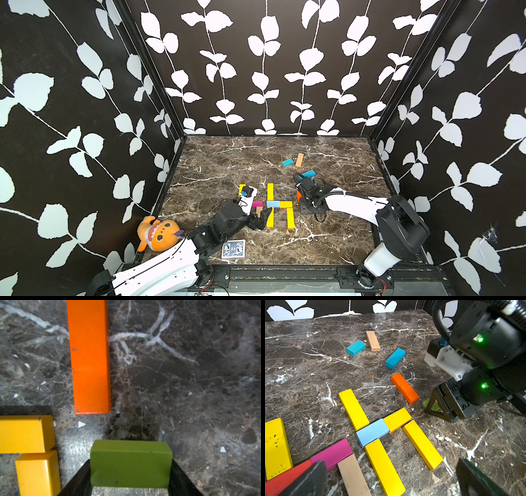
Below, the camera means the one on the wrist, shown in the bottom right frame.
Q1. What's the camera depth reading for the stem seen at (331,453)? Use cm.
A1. 22.6 cm

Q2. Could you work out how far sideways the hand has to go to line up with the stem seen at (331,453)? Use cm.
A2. left 9.6 cm

